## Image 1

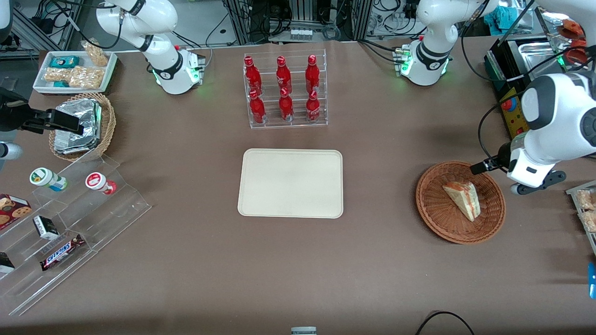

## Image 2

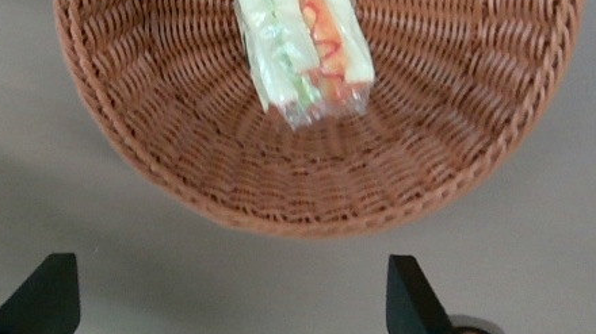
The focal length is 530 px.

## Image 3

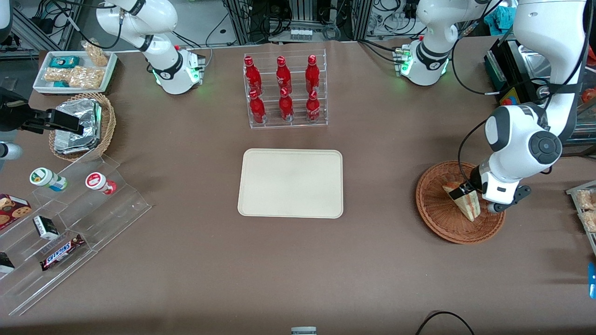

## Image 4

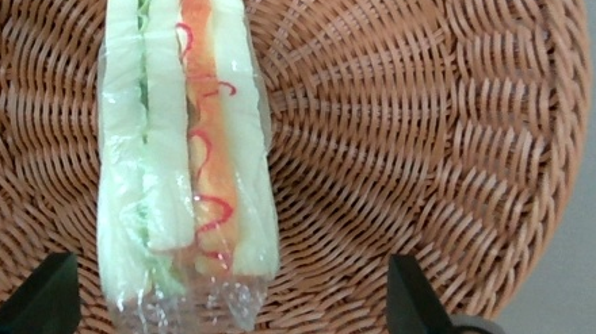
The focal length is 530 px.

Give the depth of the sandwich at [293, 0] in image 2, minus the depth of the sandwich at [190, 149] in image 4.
9.1 cm

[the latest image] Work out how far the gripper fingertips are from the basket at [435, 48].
approx. 14.0 cm

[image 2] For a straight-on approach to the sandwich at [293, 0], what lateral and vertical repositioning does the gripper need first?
right 2.1 cm, then up 8.2 cm

